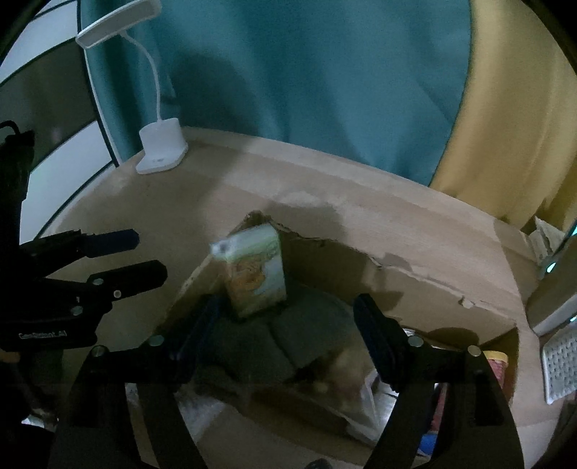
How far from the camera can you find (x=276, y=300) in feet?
0.567

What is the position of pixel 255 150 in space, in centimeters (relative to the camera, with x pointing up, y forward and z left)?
(16.3, 39.9, 5.8)

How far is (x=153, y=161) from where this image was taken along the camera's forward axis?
0.366 meters

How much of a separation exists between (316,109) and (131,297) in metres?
0.382

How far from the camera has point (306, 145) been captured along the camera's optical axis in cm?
39.9

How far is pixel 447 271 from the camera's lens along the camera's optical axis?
0.214m

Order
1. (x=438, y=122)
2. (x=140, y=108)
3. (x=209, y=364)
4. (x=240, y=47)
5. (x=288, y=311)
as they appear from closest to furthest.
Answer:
(x=209, y=364) < (x=288, y=311) < (x=438, y=122) < (x=240, y=47) < (x=140, y=108)

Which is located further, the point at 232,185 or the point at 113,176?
the point at 113,176

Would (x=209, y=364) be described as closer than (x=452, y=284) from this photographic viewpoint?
Yes

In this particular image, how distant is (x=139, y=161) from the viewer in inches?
15.79

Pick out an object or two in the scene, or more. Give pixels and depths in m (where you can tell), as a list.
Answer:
- red-lidded tub (496, 364)
- white perforated basket (560, 364)
- open cardboard box (425, 285): 0.131 m
- cartoon bear (258, 270): 0.156 m
- white desk lamp (162, 146): 0.354 m

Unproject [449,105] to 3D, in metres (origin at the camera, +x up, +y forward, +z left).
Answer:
(0.185, 0.210, -0.232)

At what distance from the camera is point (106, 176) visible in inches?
14.98

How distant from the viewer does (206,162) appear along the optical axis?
0.374 meters

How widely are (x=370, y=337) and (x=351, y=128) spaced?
0.336 m

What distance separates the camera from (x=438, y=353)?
0.061 m

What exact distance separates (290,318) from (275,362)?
0.032 meters

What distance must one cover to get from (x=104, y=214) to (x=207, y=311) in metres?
0.352
